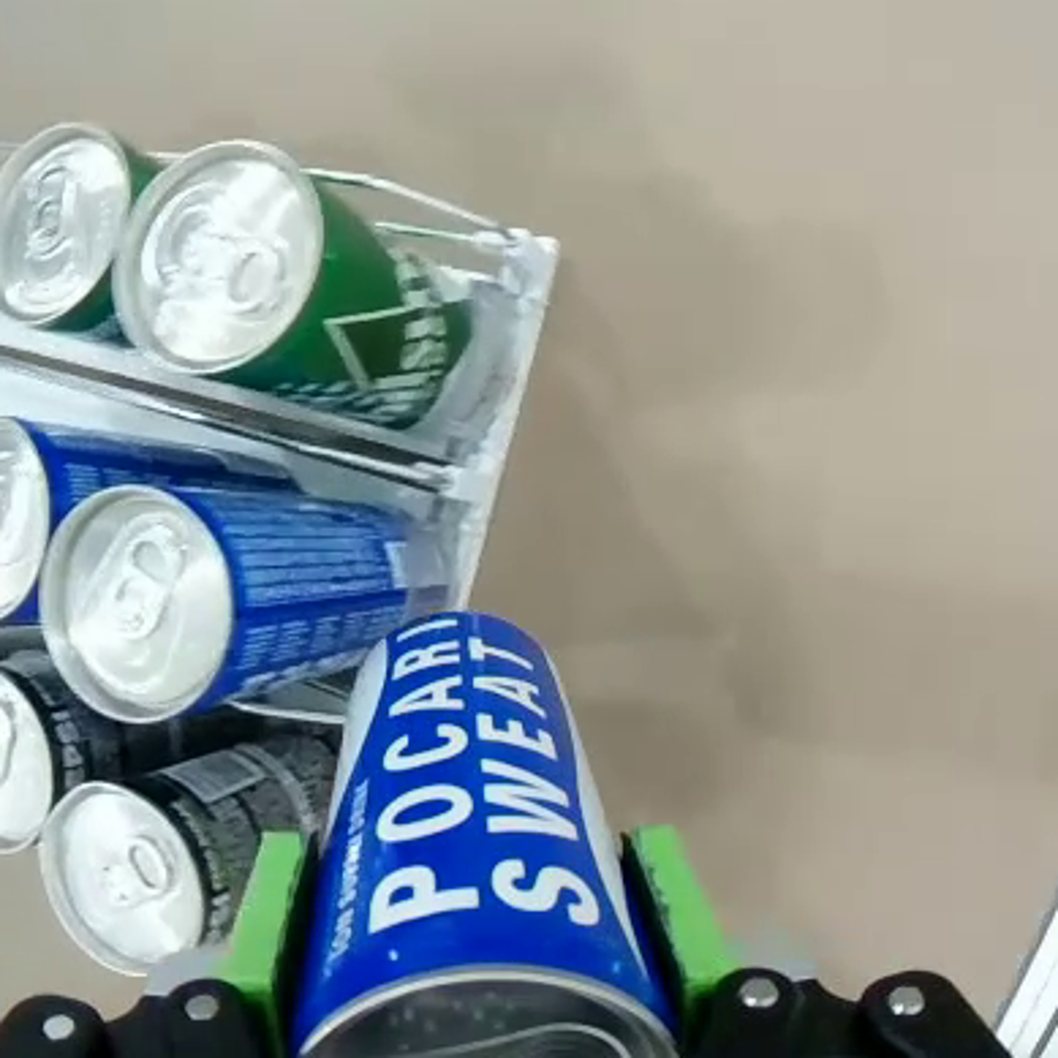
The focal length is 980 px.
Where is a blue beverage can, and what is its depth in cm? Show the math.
Pixel: (455, 849)
Edges: (310, 915), (628, 900)
Size in pixels = sqrt((628 - 310)^2 + (915 - 900)^2) = 318 px
Actual size: about 4.2 cm
Distance = focal length * actual size / size in pixels = 980 * 4.2 / 318 = 12.9 cm
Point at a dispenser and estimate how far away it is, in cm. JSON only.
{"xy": [501, 322], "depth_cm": 30.3}
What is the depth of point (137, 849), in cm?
22.4
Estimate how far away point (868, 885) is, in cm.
29.4
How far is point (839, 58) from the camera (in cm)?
27.9
